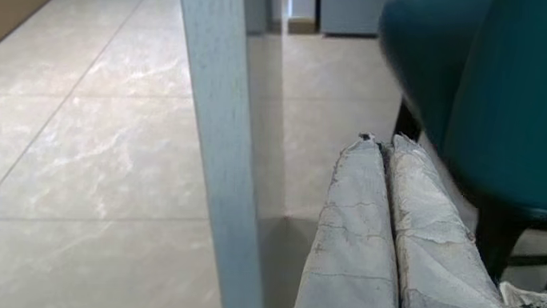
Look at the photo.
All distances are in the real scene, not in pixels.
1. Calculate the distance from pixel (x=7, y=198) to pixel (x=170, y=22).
1.20 m
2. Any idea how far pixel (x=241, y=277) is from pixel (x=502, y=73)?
0.29 m
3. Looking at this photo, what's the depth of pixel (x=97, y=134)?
1.54 m
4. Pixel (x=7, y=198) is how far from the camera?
1.29 m
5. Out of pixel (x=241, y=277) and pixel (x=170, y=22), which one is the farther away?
pixel (x=170, y=22)
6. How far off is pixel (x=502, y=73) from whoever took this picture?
0.34 m
